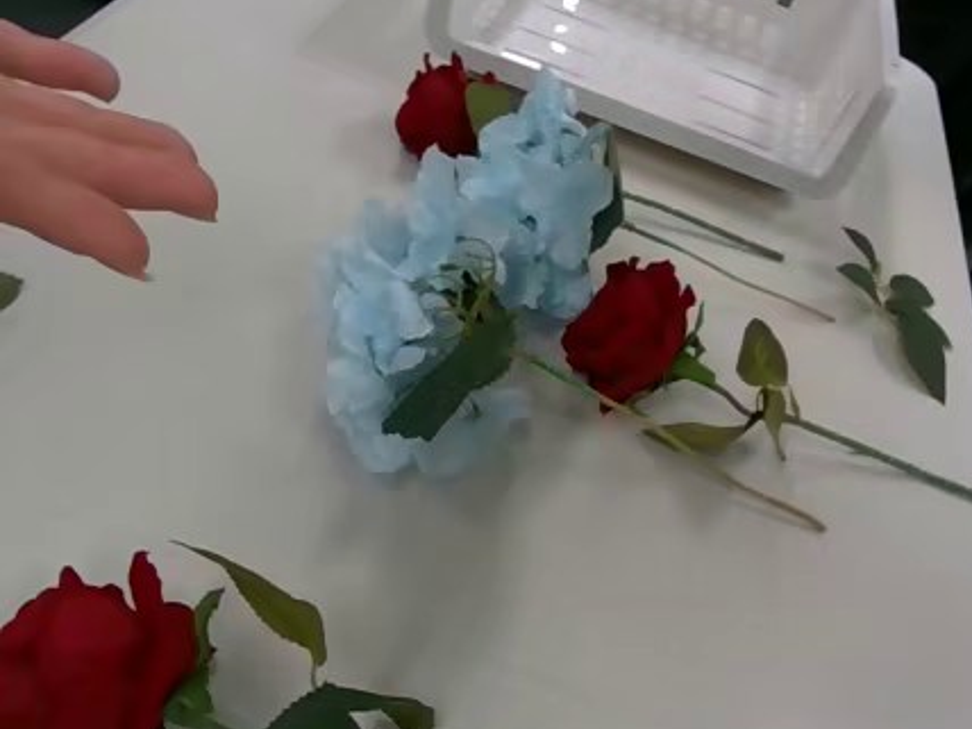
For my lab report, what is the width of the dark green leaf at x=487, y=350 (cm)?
Close to 2.0 cm.
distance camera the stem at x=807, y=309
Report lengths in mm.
It's 656 mm away.
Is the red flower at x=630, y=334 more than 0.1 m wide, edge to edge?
no
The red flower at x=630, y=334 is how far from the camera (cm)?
50.4 cm from the camera.
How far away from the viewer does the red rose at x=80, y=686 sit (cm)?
Its depth is about 30.5 cm.
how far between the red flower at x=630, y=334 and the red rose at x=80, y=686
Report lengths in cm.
Best guess: 32.1 cm.
